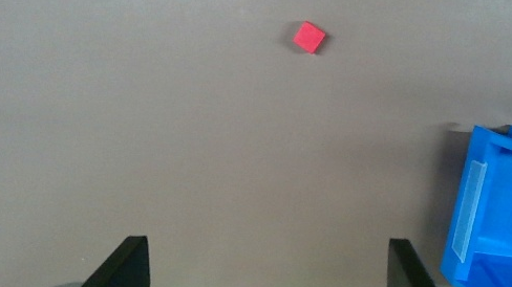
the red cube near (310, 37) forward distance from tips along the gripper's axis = 41.3 cm
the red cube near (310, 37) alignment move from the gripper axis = 3.0 cm right and 12.9 cm up
